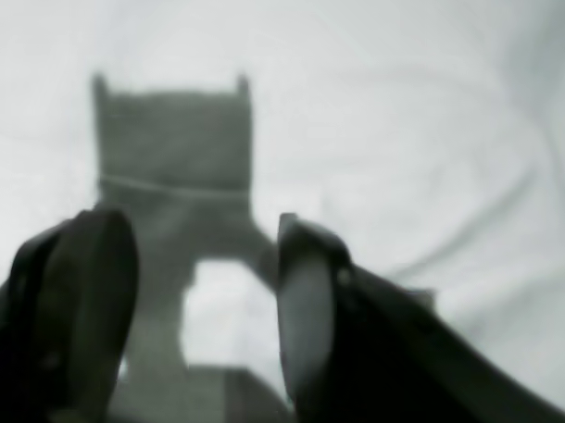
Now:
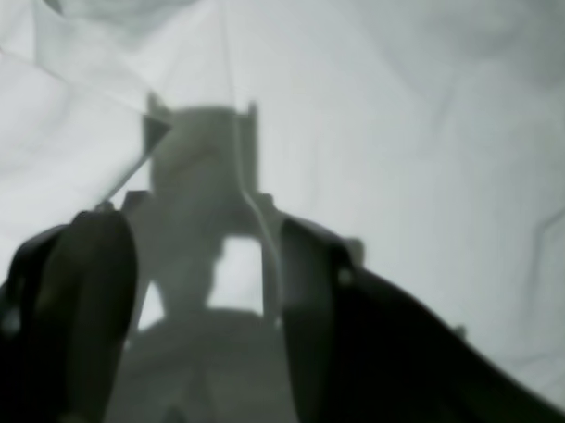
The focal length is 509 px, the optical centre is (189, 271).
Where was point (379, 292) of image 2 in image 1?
on the gripper
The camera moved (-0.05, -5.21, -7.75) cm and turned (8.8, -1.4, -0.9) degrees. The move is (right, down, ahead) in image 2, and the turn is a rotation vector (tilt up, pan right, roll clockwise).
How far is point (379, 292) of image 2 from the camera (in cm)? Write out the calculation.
In image 1: it moves with the camera, so can't triangulate
Depth ≈ 8.3 cm
